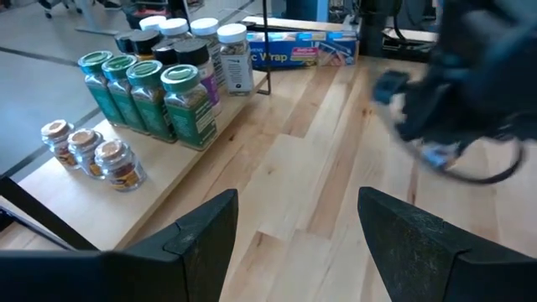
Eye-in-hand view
[INFO] the green-labelled jar near 116,66 ahead of fingertips along the gripper's pointing direction (m): 0.26
[INFO] hand lateral shift for the green-lidded jar near 187,101 (m; use signs: + is right): -0.11
[INFO] end effector lateral offset to the green-labelled jar near 116,66 (m; positive means right): -0.21
[INFO] TCP approach offset of the green-lidded jar near 187,101 (m): 0.23
